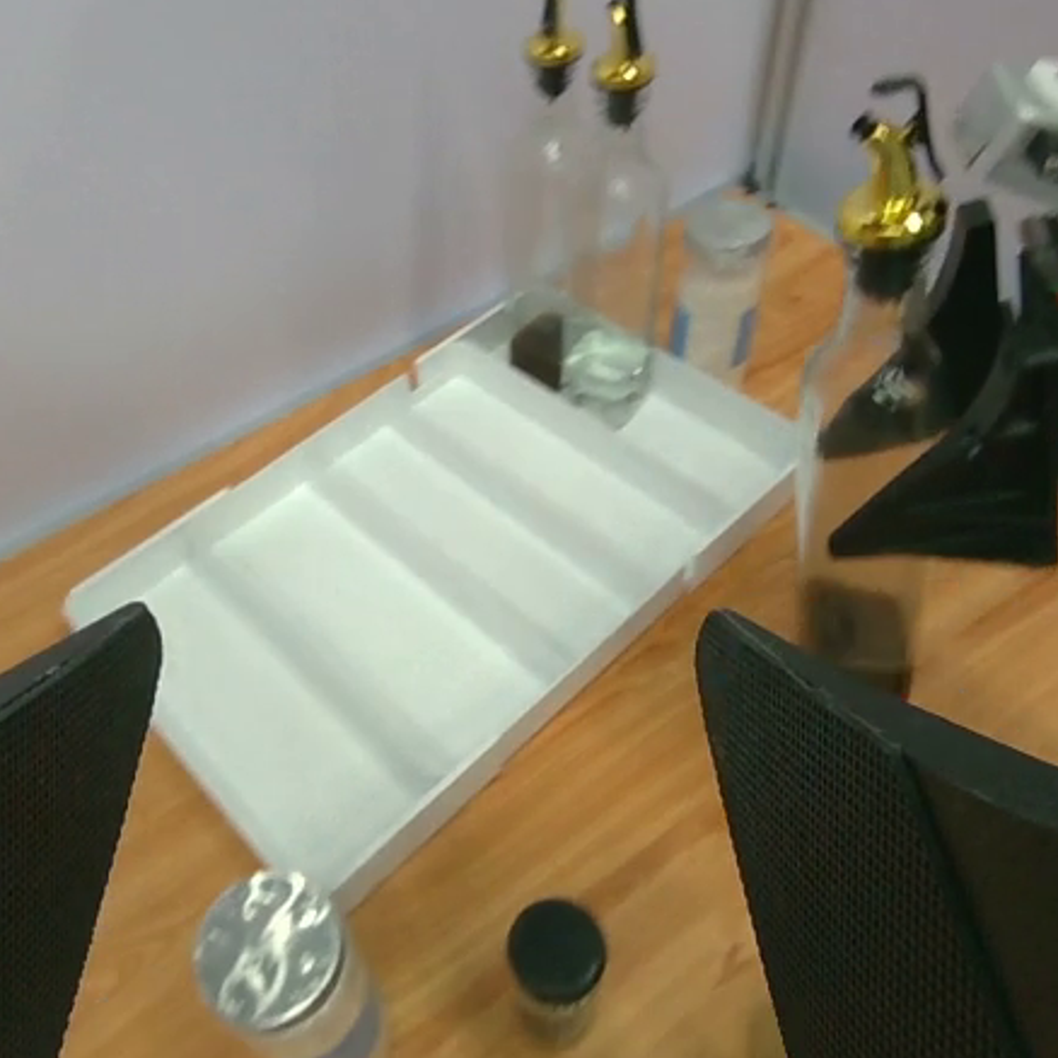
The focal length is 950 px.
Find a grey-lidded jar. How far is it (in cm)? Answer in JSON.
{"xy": [281, 969], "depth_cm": 34.6}
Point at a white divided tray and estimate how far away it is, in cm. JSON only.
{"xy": [378, 609], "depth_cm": 62.4}
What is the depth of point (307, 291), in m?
0.73
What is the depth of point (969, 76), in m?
0.74
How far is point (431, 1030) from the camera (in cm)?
46.3
